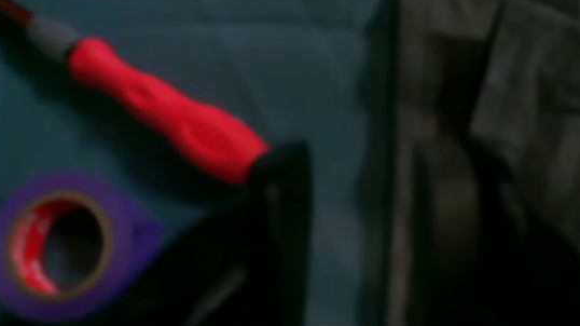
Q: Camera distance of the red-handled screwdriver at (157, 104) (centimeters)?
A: about 21.0 cm
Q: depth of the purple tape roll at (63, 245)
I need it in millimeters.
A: about 216 mm
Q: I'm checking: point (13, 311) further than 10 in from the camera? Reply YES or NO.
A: NO
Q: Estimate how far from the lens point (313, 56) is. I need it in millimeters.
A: about 214 mm
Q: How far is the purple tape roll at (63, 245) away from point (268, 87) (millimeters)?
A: about 90 mm
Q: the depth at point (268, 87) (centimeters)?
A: about 21.6 cm
